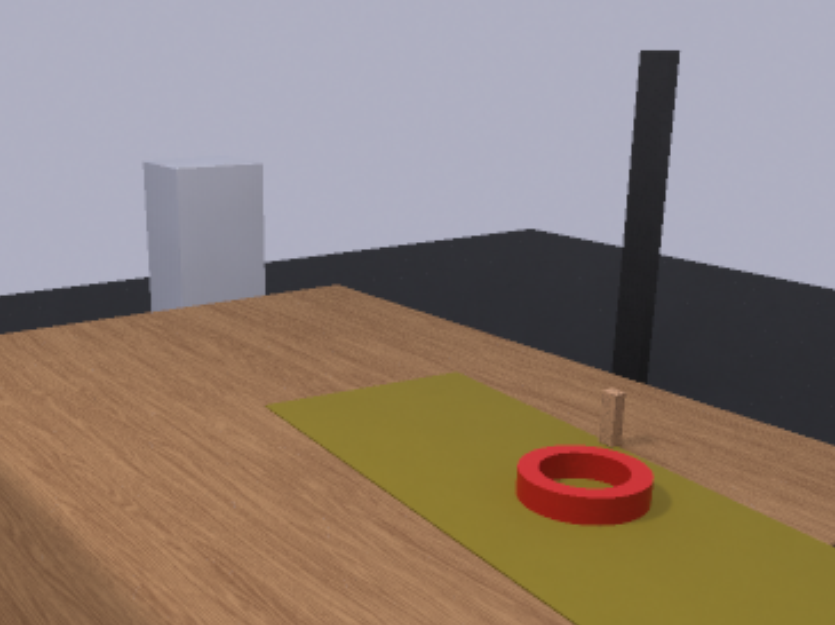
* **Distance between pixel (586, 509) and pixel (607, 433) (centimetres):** 17.9
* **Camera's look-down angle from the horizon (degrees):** 14
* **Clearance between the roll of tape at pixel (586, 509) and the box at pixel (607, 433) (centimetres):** 6.5
